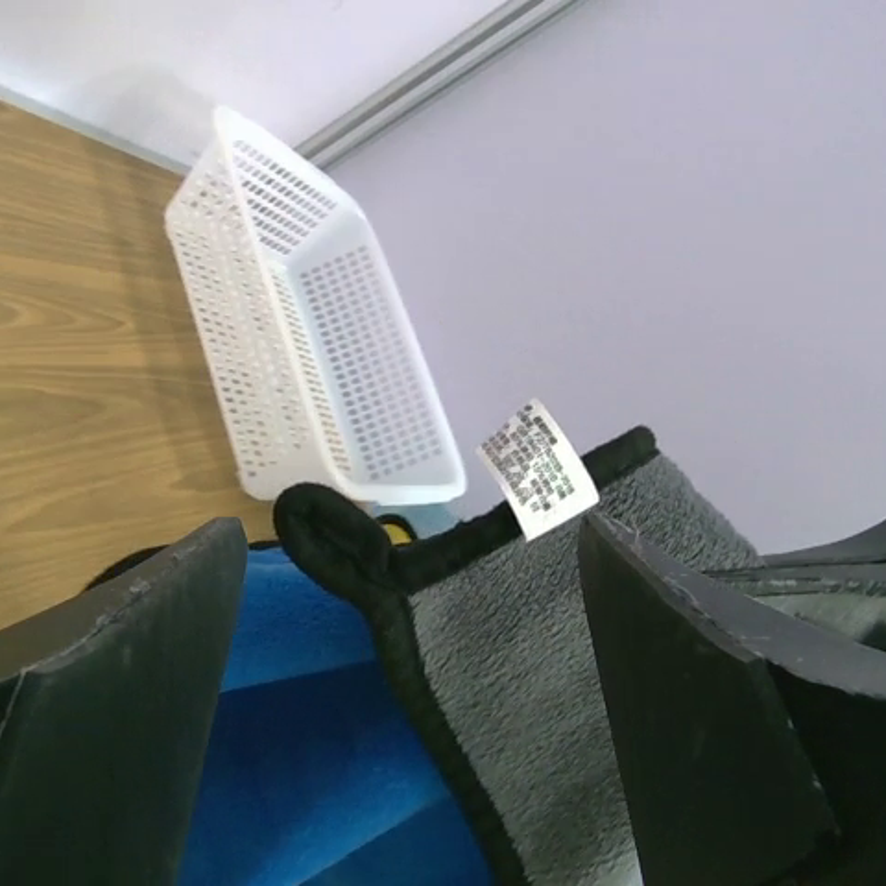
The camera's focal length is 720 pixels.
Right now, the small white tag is 4.0 cm from the gripper tips.
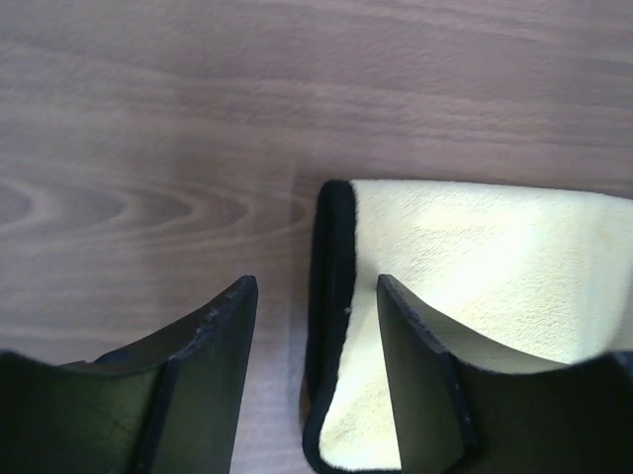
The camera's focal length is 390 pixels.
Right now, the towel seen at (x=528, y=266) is 11.2 cm from the gripper tips.
